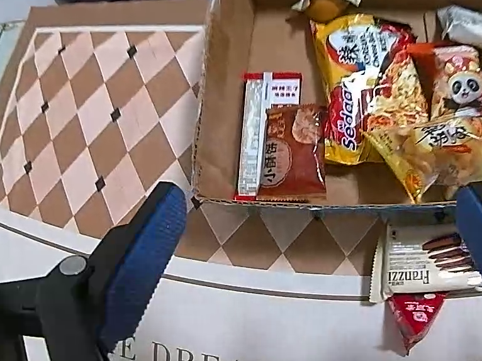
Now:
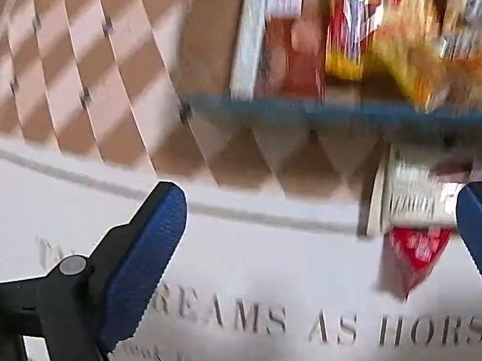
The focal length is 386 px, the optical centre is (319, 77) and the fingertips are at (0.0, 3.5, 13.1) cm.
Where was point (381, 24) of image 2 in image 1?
[374, 116]
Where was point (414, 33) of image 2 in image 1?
[405, 123]
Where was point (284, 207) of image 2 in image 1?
[292, 281]
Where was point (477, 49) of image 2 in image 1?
[464, 133]
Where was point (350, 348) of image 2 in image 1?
out of view
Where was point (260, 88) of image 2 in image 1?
[266, 179]
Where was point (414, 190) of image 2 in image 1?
[411, 262]
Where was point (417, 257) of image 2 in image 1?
[415, 319]
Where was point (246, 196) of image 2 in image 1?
[258, 272]
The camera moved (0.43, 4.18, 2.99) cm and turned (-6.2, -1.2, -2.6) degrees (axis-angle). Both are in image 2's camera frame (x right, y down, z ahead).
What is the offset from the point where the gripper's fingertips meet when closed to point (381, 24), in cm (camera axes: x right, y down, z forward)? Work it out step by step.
In image 1: (374, 116)
Lens distortion: small
Without the rotation = (374, 116) rotated by (6.2, 1.2, 2.6) degrees = (381, 77)
Parallax in y = 77 - 24 = 53 px
Pixels from centre = 77 - 77 = 0 px
Depth = (focal length · move down - pixels from centre · move ahead) / parallax = (386 · 4.18 - 0 · 2.99) / 53 = (1613.48 - 0) / 53 = 1613.48 / 53 = 30.4 cm
Right of the camera = (x - centre x) · depth / focal length = (381 - 319) · 30.4 / 386 = 4.9 cm
Down from the camera = (y - centre y) · depth / focal length = (24 - 77) · 30.4 / 386 = -4.2 cm
Offset = (right, down, depth) - fingertips = (4.9, -4.2, 30.4) - (0.0, 3.5, 13.1) = (4.9, -7.7, 17.3) cm
Between the fingers? no
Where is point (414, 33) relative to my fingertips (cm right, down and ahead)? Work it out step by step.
In image 1: (405, 123)
Lens distortion: small
Without the rotation = (405, 123) rotated by (6.2, 1.2, 2.6) degrees = (412, 85)
Parallax in y = 85 - 33 = 52 px
Pixels from centre = 85 - 77 = 8 px
Depth = (focal length · move down - pixels from centre · move ahead) / parallax = (386 · 4.18 - 8 · 2.99) / 52 = (1613.48 - 23.92) / 52 = 1589.56 / 52 = 30.6 cm
Right of the camera ≈ 7.7 cm
Down from the camera ≈ -3.6 cm
Offset = (right, down, depth) - fingertips = (7.7, -3.6, 30.6) - (0.0, 3.5, 13.1) = (7.7, -7.1, 17.5) cm
Between the fingers? no
